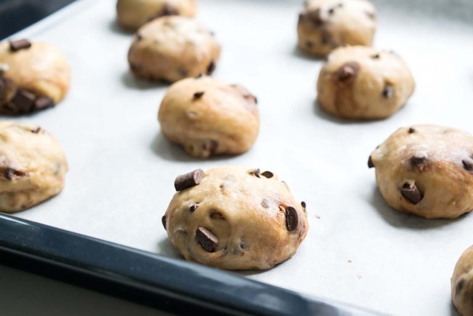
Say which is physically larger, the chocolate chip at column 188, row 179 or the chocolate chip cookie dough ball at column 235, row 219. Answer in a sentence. Physically, out of the chocolate chip at column 188, row 179 and the chocolate chip cookie dough ball at column 235, row 219, the larger is the chocolate chip cookie dough ball.
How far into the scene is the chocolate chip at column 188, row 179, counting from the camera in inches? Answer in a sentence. Relative to the camera, the chocolate chip at column 188, row 179 sits at a depth of 15.3in.
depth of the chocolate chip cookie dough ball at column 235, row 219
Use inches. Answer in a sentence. The chocolate chip cookie dough ball at column 235, row 219 sits 14.6in from the camera.
